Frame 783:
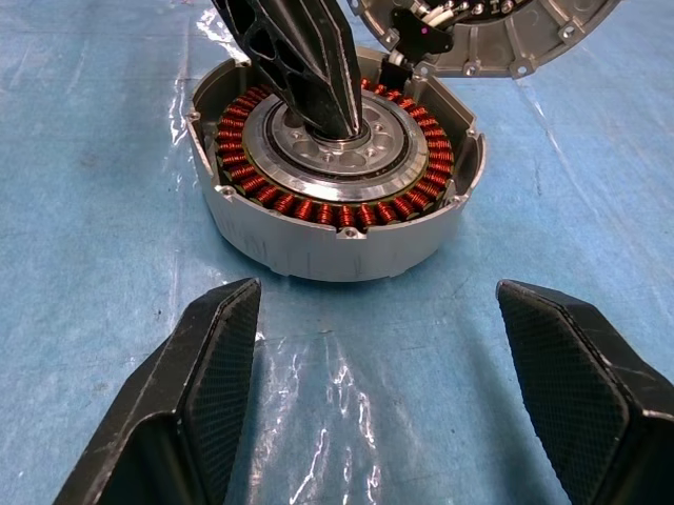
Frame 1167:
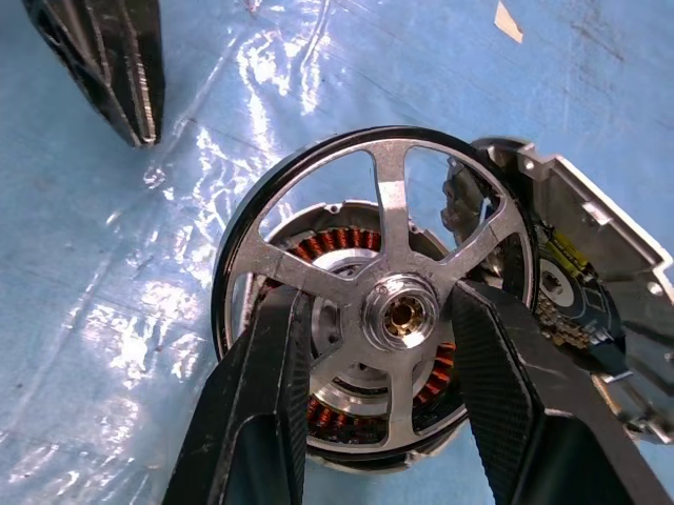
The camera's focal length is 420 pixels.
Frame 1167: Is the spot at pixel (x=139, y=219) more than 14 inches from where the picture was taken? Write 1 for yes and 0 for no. 0
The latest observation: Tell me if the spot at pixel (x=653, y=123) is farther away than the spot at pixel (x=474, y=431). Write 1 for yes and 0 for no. 1
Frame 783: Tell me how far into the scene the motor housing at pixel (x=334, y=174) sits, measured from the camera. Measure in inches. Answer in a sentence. It's about 4.9 inches away.
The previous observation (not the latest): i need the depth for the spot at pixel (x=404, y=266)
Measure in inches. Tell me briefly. Looks like 5.0 inches.
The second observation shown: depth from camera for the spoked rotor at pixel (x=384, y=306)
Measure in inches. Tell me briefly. Approximately 3.6 inches.
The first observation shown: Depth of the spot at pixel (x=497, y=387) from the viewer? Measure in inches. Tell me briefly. Around 4.7 inches.
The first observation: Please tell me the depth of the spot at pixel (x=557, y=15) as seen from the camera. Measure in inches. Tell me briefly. Somewhere near 4.9 inches.
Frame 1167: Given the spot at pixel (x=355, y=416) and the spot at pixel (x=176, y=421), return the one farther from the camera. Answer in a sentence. The spot at pixel (x=176, y=421) is more distant.
